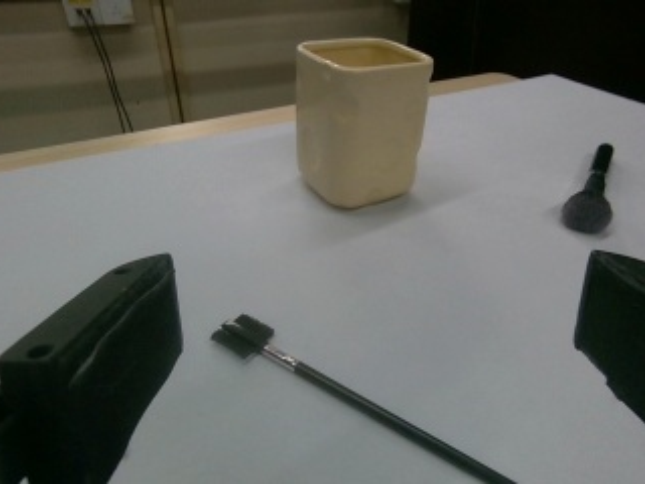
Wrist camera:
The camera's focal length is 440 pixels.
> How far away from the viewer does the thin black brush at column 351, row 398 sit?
The camera is 8.1 inches from the thin black brush at column 351, row 398.
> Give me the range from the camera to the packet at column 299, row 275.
No packet in view, so I can't say.
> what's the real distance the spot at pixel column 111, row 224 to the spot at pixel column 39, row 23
That's roughly 46.6 inches.
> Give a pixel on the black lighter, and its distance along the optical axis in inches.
I don't see a black lighter.
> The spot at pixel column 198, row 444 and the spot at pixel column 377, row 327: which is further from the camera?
The spot at pixel column 377, row 327 is deeper.
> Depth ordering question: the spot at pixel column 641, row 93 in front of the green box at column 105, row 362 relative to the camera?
This image doesn't seem to have a green box in it.
